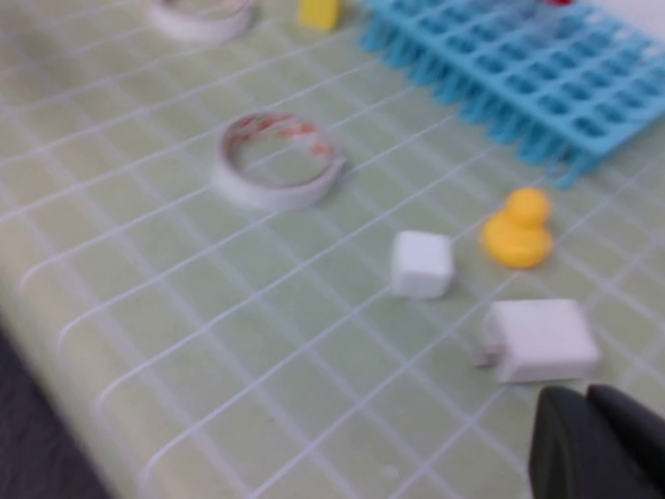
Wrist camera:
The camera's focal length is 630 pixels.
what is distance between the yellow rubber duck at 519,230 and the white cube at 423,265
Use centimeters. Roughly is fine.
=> 9 cm
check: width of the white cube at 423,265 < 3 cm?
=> nope
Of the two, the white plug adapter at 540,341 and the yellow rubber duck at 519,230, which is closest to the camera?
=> the white plug adapter
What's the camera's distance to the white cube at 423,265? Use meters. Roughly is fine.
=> 0.41 m
